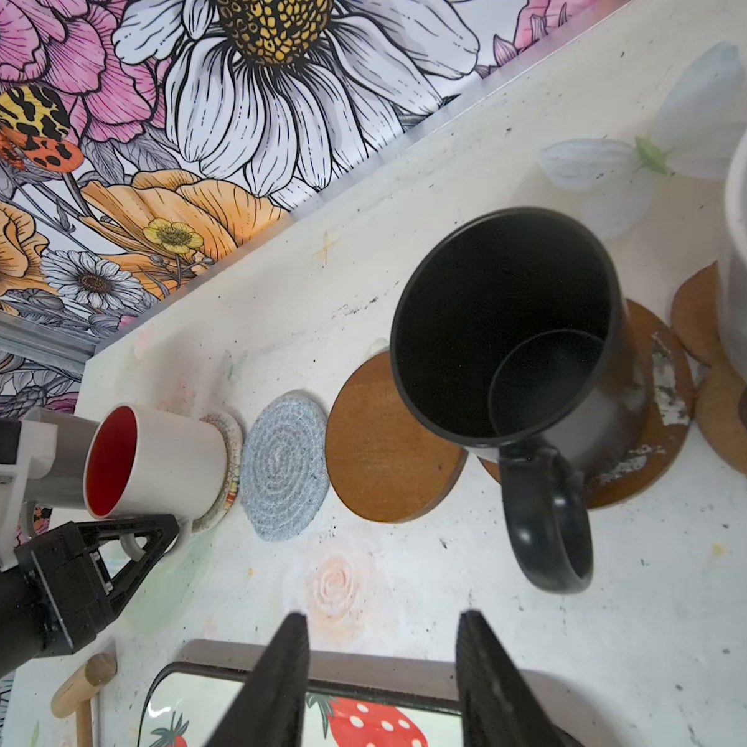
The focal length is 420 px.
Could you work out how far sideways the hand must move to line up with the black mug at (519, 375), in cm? Right: 7.7 cm
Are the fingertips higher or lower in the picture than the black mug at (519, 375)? Lower
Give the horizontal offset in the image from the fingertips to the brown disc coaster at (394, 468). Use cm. Right: 1.2 cm
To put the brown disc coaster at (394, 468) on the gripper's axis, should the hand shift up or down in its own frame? Down
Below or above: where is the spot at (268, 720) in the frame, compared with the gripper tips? Below
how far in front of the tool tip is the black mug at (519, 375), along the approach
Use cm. 14.4 cm
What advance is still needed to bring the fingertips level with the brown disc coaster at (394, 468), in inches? 6.1 in
